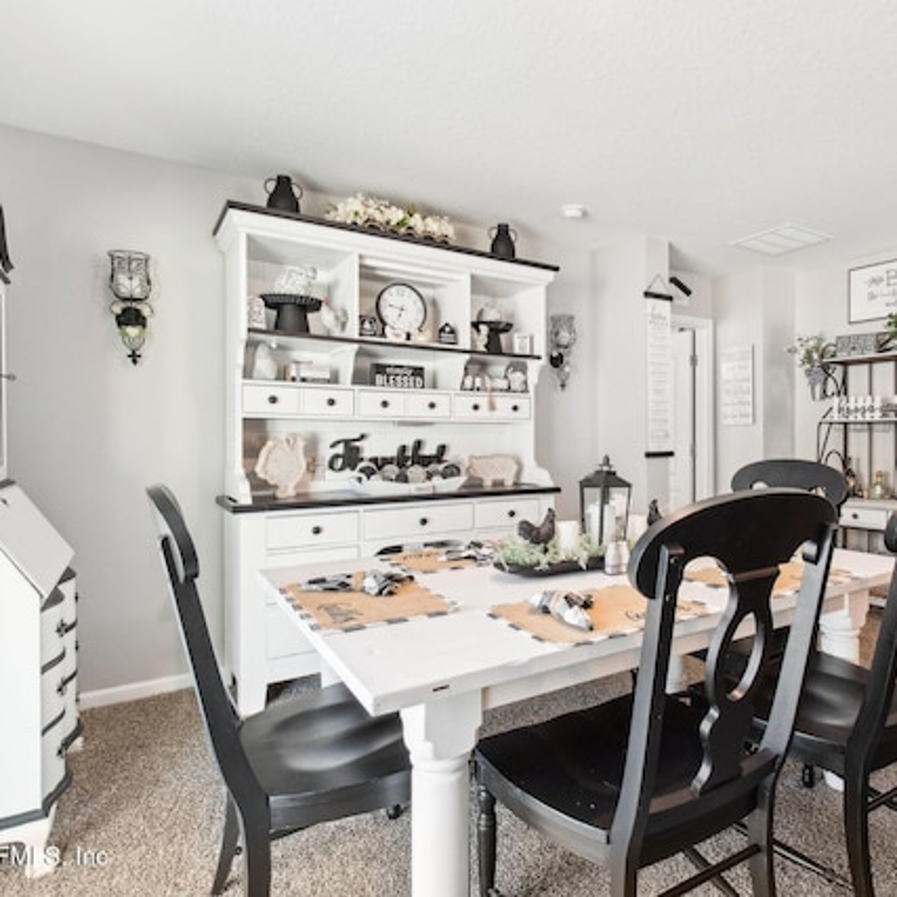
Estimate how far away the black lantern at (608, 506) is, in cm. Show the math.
Endpoints: (604, 455), (604, 545)
True size ≈ 27.1 cm
Apparent size = 545 - 455 = 90 px
Focal length ≈ 660 px
Distance = focal length · true size / apparent size = 660 · 27.1 / 90 = 198.7 cm
